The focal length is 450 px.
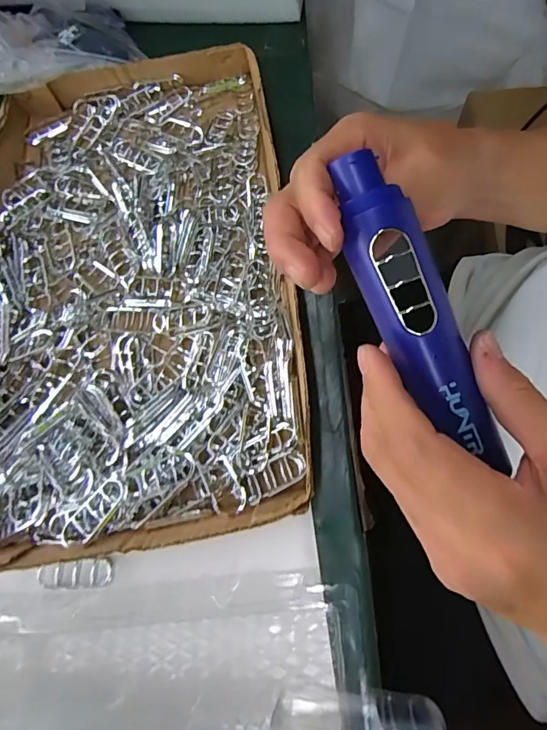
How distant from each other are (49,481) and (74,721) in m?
0.134

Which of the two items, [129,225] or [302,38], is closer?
[129,225]

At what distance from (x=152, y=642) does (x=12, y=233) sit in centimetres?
34.3

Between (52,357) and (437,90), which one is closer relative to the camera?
(52,357)

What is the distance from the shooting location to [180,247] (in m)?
0.401

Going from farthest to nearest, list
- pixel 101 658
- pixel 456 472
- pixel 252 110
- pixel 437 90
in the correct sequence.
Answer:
pixel 437 90 → pixel 252 110 → pixel 101 658 → pixel 456 472

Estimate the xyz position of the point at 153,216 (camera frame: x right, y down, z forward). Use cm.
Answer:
(-10.9, -14.3, 40.8)

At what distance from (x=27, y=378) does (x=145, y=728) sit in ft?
0.792

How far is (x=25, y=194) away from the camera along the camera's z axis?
1.431 ft

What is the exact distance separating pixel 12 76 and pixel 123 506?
15.56 inches

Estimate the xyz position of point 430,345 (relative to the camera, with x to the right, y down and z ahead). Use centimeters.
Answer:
(7.2, -1.2, 20.2)

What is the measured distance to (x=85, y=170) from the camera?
0.423m

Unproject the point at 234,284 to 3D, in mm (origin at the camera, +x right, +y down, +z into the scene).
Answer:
(-31, -76, 386)

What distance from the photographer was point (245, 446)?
1.188 ft

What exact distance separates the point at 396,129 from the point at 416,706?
32.2cm

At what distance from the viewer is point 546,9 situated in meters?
0.756

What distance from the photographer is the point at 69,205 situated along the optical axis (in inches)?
16.77

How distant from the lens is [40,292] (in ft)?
1.365

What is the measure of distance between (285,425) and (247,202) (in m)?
0.199

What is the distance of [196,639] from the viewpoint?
36.7cm

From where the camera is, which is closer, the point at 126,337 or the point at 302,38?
the point at 126,337

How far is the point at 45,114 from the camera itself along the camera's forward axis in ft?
1.518

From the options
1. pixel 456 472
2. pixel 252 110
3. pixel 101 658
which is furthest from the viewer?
pixel 252 110
